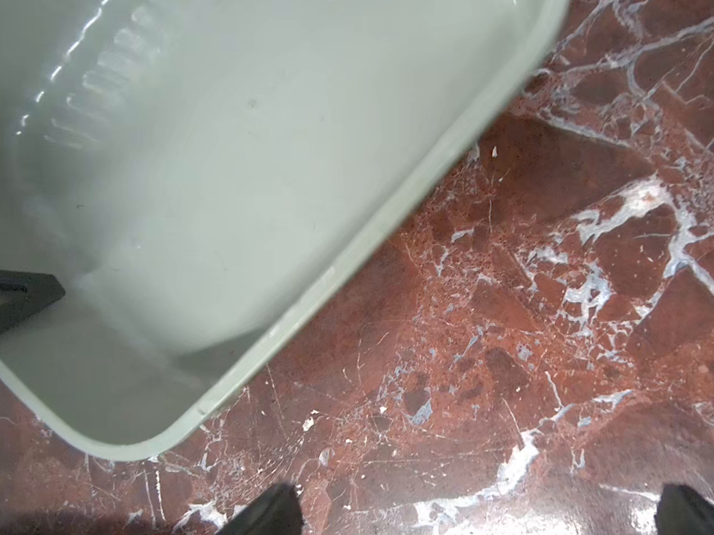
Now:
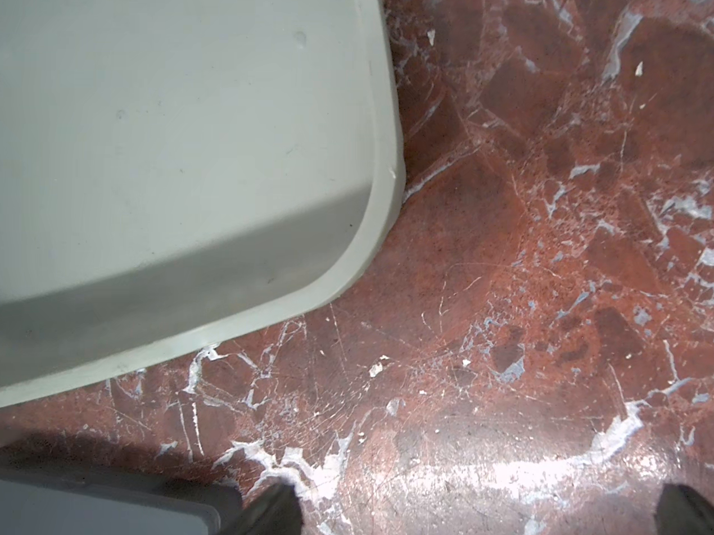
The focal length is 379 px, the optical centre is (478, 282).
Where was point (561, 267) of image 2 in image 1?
[453, 317]
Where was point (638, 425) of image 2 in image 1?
[535, 452]
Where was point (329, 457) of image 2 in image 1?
hidden
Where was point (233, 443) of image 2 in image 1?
[190, 506]
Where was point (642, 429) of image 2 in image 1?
[539, 456]
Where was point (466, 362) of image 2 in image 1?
[383, 409]
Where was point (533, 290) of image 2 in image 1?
[432, 339]
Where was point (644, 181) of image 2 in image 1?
[510, 238]
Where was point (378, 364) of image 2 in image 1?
[310, 418]
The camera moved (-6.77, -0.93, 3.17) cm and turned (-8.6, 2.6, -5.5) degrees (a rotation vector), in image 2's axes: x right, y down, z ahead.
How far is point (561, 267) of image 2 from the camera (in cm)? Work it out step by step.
Same point in image 1: (453, 317)
Lens distortion: small
With the camera's turn undone = (453, 317) rotated by (8.6, -2.6, 5.5) degrees = (435, 257)
Disparity in x = 435 - 561 = -126 px
Pixels from centre = 435 - 478 = -43 px
Depth = (focal length · move right - pixels from centre · move ahead) / disparity = (379 · (-6.77) - (-43) · 3.17) / (-126) = (-2565.83 - (-136.31)) / (-126) = -2429.52 / (-126) = 19.3 cm
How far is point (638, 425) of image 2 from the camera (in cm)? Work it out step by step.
Same point in image 1: (535, 452)
Lens distortion: small, but non-square pixels can throw off triangulation
Depth ≈ 19.5 cm
